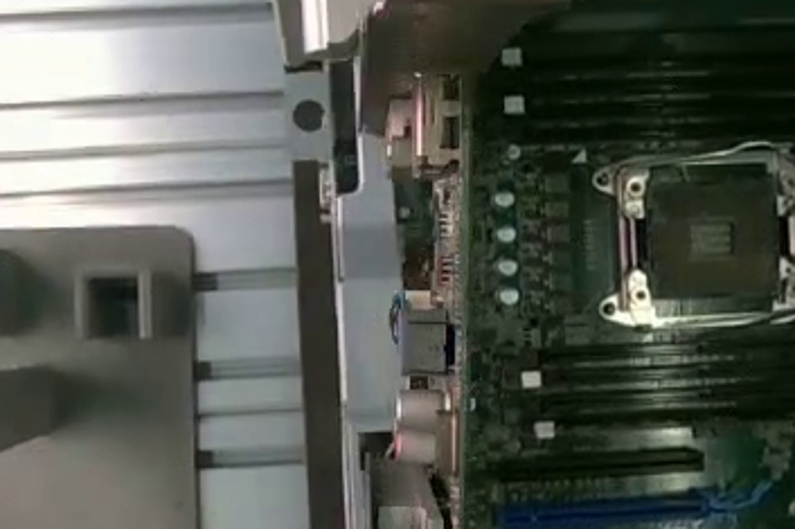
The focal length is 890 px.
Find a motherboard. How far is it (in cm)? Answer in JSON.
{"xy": [721, 271], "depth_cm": 38.6}
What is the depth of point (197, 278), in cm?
39.9
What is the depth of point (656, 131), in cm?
38.4
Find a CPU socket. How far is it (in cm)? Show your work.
Position in the image: (706, 226)
Endpoints: (700, 158), (706, 324)
Apparent size = sqrt((706 - 700)^2 + (324 - 158)^2) = 166 px
Physical size ≈ 7.3 cm
Depth = focal length * physical size / apparent size = 890 * 7.3 / 166 = 39.1 cm
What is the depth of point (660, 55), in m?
0.38
